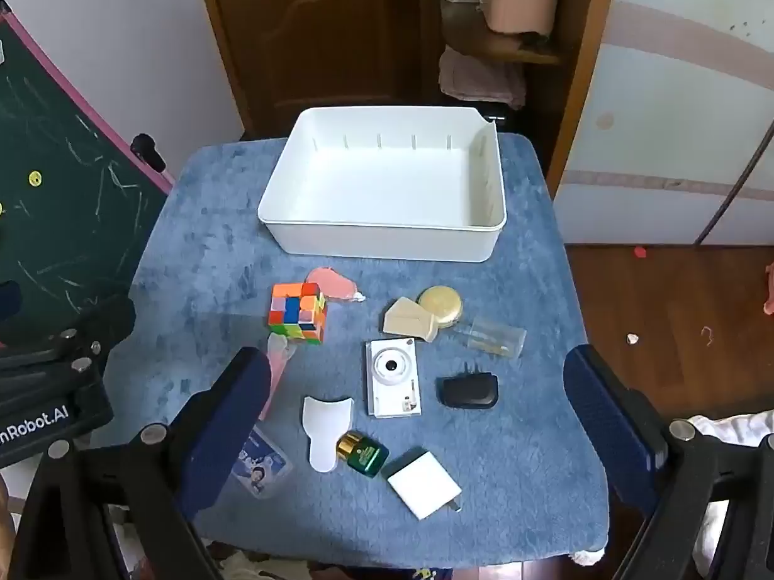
1. What depth does the camera see the white divided tray @ x=365, y=182 at, in millimetres? Leave out the unit.
602
2. What depth does the camera see the colourful puzzle cube @ x=298, y=307 at, in millimetres? Leave out the unit.
416
3. What depth does the camera see the white camera-like box @ x=392, y=375 at, in millimetres? Leave out the unit.
401
4. What depth does the camera see the chalkboard @ x=95, y=202 at, in millimetres? Leave out the unit.
556
5. Tell me how wide the white camera-like box @ x=392, y=375 is. Measure in millimetres. Leave out the unit.
54
